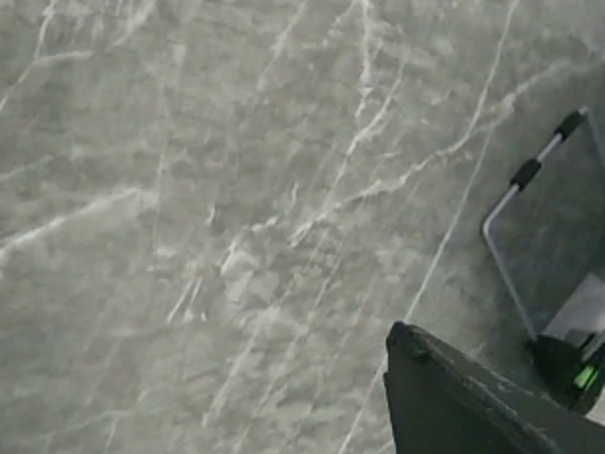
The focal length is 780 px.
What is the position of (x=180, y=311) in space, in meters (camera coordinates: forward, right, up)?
(0.397, -0.063, -0.044)

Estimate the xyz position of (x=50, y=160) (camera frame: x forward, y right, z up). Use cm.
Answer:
(34.4, -11.4, 3.0)

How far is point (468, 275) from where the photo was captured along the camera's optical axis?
0.553 meters

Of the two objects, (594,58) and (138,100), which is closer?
(138,100)

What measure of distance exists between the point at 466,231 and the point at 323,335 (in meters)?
0.142

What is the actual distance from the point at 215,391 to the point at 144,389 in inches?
1.78

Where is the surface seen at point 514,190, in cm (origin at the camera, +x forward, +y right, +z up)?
(57.9, 14.9, 2.6)

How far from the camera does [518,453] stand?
0.092 m

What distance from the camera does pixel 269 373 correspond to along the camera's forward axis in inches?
17.35

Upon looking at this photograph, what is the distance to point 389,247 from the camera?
498 mm

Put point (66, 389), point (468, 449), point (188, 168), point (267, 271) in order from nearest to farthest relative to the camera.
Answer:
point (468, 449), point (66, 389), point (188, 168), point (267, 271)

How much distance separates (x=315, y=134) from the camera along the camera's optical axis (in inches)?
17.73

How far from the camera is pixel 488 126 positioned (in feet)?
1.817

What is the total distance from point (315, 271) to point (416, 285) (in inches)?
3.54

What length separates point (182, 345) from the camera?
400mm

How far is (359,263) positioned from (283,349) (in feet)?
0.243

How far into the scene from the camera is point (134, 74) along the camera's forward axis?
371mm

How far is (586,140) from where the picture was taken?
0.635m

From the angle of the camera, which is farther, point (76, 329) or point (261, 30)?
point (261, 30)

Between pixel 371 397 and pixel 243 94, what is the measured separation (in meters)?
0.209

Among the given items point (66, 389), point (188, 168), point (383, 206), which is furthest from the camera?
point (383, 206)

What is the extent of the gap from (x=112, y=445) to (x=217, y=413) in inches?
2.54

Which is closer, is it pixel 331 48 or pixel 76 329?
pixel 76 329
